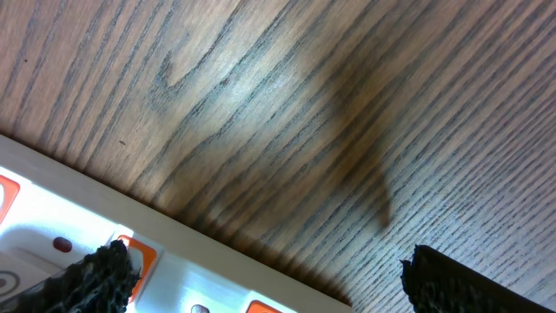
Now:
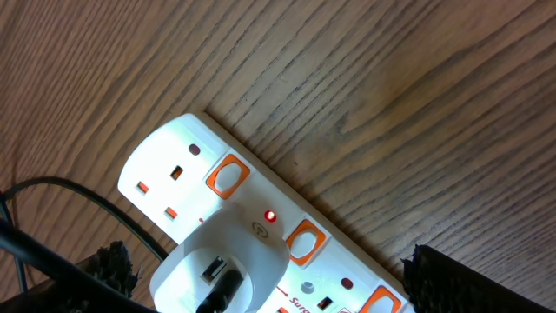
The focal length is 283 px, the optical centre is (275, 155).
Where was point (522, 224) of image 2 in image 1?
[443, 173]
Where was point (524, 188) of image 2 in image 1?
[435, 119]
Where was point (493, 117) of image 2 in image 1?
[372, 19]
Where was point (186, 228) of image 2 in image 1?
out of view
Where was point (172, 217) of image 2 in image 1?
out of view
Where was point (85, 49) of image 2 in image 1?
out of view
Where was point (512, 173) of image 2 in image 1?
[416, 100]
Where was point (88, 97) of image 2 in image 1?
out of view
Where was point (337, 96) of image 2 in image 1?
[149, 30]
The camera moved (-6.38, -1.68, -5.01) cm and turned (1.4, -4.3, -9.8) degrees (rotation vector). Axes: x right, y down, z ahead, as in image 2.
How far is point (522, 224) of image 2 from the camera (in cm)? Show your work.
Match in image 1: (443, 173)
Lens distortion: small
Corrected for the turn = (443, 173) rotated by (-1.4, 4.3, 9.8) degrees = (467, 213)
Parallax in x = 467 - 522 = -55 px
Pixels from centre = 467 - 275 = 192 px
Depth = (focal length * move right - pixels from centre * move ahead) / parallax = (283 * (-6.38) - 192 * (-5.01)) / (-55) = (-1805.54 - (-961.92)) / (-55) = -843.62 / (-55) = 15.3 cm
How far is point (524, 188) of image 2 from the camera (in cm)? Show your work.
Match in image 1: (435, 119)
Lens distortion: small
Corrected for the turn = (435, 119) rotated by (-1.4, 4.3, 9.8) degrees = (467, 155)
Parallax in x = 467 - 524 = -57 px
Pixels from centre = 467 - 275 = 192 px
Depth = (focal length * move right - pixels from centre * move ahead) / parallax = (283 * (-6.38) - 192 * (-5.01)) / (-57) = (-1805.54 - (-961.92)) / (-57) = -843.62 / (-57) = 14.8 cm
